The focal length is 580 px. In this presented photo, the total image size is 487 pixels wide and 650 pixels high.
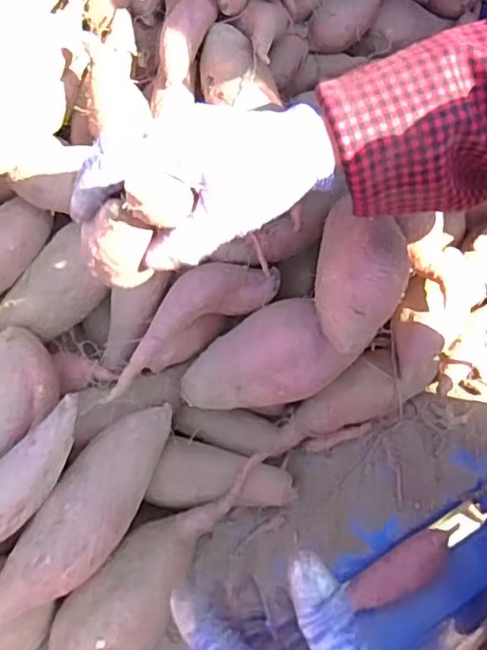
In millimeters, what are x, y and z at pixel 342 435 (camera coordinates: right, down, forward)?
(95, 89, 569)

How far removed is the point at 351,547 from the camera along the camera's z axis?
1.787 ft

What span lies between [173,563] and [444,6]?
2.055 feet

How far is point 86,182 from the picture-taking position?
31.0 cm

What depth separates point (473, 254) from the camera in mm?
589

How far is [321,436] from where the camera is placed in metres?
0.559

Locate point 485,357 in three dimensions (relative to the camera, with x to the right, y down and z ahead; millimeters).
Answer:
(252, 24, 604)

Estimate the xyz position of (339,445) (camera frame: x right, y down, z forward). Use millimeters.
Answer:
(92, 97, 572)

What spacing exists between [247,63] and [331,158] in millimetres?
239

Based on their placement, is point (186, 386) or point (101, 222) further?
point (186, 386)

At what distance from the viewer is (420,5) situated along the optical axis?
1.961ft

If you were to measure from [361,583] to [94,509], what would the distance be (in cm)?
22.2

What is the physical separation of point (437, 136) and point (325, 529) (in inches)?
14.37

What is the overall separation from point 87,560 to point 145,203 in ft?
0.893

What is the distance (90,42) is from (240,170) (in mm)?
267

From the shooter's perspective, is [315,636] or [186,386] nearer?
[315,636]

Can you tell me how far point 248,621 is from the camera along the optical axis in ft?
1.320

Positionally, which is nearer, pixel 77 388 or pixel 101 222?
pixel 101 222

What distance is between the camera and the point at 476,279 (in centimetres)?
59.3

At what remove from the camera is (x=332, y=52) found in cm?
58.4

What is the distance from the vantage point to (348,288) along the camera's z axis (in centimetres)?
44.7
